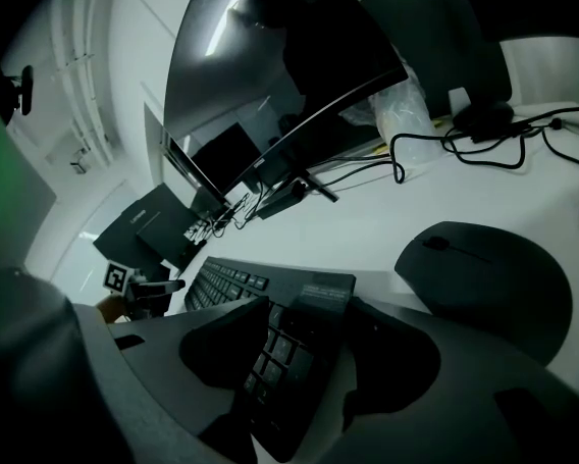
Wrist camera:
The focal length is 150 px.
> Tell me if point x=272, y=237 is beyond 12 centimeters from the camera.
yep
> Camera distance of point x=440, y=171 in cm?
11.7 centimeters
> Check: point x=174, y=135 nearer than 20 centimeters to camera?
nope
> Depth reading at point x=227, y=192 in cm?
53.0 centimeters
